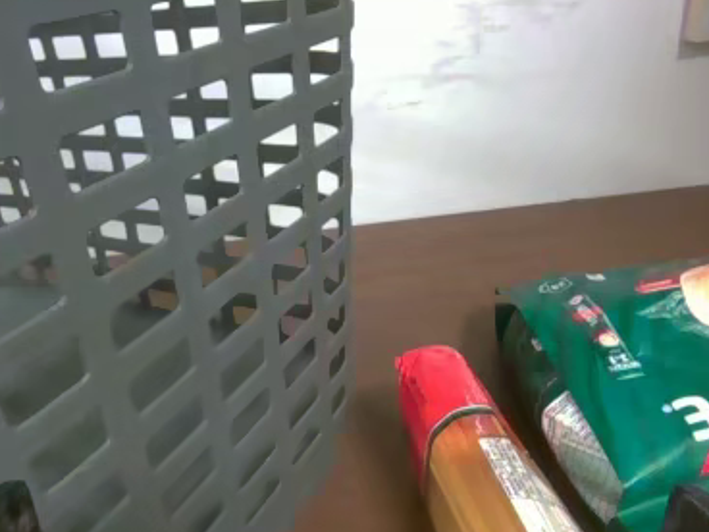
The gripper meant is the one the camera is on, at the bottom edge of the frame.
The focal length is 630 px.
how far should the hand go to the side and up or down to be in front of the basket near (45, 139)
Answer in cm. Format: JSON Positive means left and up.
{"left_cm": 6.3, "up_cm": 4.5}
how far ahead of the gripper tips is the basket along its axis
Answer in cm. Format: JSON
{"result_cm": 5.7}
